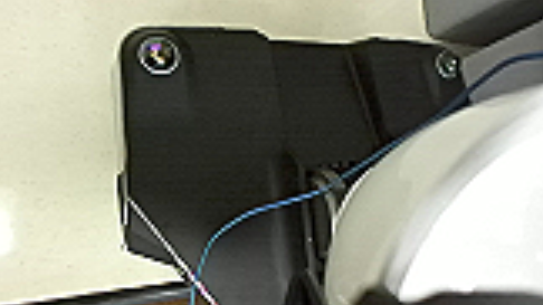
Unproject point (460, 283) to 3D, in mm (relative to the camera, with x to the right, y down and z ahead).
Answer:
(100, 69, 161)

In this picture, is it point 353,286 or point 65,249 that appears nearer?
point 353,286

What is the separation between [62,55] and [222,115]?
0.468 m

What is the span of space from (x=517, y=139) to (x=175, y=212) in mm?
356

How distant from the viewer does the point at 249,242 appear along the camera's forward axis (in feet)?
1.328

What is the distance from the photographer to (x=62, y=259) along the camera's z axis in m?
0.622

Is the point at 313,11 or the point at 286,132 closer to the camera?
the point at 286,132

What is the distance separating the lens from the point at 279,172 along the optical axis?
0.432 meters

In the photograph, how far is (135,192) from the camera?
38.8 cm

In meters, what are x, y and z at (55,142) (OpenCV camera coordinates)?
(-0.456, -0.021, 0.640)

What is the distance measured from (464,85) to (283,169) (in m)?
0.443

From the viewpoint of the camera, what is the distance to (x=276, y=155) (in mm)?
442

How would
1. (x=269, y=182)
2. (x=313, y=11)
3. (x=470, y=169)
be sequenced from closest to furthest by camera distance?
1. (x=470, y=169)
2. (x=269, y=182)
3. (x=313, y=11)

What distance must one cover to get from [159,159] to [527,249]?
0.380 meters

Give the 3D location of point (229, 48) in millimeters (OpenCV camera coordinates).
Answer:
(-65, -161, 471)

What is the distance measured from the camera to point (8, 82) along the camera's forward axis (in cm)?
62.8

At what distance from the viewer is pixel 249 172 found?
42.8cm

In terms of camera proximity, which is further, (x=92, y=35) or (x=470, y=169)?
(x=92, y=35)

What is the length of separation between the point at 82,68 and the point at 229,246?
545 mm

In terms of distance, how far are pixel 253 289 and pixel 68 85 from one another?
0.589 meters

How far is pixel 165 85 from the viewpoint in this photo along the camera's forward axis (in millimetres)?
430

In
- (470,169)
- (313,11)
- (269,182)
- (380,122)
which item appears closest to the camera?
(470,169)

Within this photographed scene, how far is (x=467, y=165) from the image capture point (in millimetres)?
185
